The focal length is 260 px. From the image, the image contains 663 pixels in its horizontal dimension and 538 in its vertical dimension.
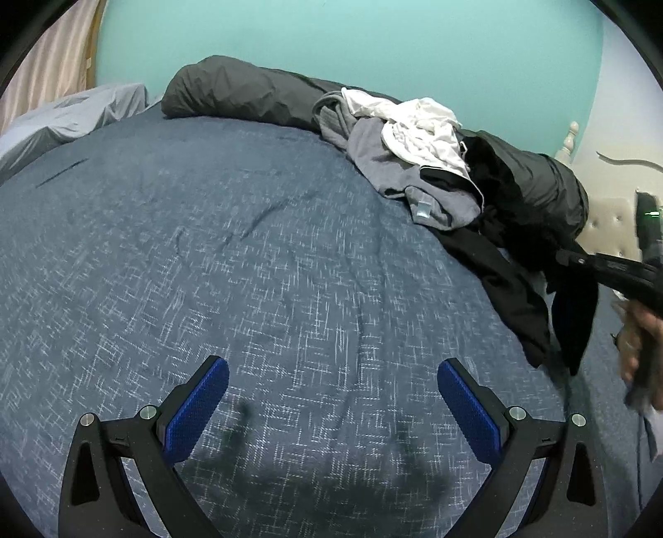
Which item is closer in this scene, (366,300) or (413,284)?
(366,300)

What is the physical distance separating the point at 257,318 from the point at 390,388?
117mm

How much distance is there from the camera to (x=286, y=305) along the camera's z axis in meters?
0.212

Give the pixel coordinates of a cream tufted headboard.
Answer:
(609, 223)

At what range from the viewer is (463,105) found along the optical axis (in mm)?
801

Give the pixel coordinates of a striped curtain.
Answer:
(54, 62)

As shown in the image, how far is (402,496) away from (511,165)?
3.353ft

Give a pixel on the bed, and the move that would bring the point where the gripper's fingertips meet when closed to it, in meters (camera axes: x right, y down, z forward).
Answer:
[257, 257], offset (-0.074, -0.059, 0.114)

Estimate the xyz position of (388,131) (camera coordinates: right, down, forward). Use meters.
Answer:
(0.136, -0.374, 0.545)

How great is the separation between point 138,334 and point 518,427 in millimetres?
225

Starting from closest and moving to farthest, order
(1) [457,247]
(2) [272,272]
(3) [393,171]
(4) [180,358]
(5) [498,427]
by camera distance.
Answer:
(5) [498,427], (4) [180,358], (2) [272,272], (1) [457,247], (3) [393,171]

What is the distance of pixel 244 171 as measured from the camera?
1.264 ft

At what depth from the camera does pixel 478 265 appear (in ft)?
1.077

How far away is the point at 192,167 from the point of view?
1.200 ft

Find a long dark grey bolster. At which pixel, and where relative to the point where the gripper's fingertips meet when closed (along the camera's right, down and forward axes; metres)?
(235,95), offset (-0.310, -0.631, 0.484)

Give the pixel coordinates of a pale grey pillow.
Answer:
(70, 116)

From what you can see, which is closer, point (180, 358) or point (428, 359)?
point (180, 358)

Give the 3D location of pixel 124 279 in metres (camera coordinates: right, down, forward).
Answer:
(-0.189, -0.002, 0.175)

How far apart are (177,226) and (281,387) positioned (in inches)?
8.29

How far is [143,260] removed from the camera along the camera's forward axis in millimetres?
198

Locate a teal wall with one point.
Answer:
[352, 45]

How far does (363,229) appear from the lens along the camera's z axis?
335mm

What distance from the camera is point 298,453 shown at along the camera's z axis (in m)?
0.134
